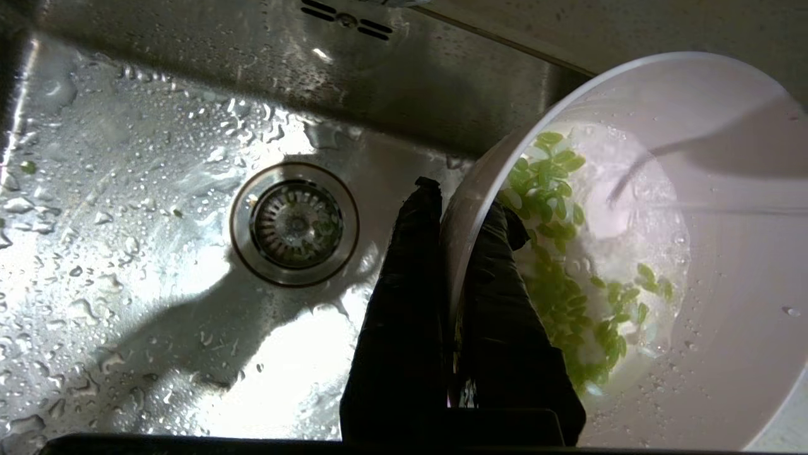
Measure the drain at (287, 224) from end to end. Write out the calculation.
Actual size ≈ 12.2 cm
Endpoints: (231, 224), (358, 224)
Apparent size = 358 − 231 = 127 px
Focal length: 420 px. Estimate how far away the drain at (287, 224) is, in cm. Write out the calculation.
Distance from the camera = focal length × actual size ÷ apparent size = 420 × 12.2 ÷ 127 = 40.3 cm
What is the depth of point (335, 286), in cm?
41.8
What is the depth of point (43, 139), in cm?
35.2
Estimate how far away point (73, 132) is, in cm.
35.9
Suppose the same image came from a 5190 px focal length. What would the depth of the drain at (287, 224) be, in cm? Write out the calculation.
Distance from the camera = focal length × actual size ÷ apparent size = 5190 × 12.2 ÷ 127 = 498.6 cm
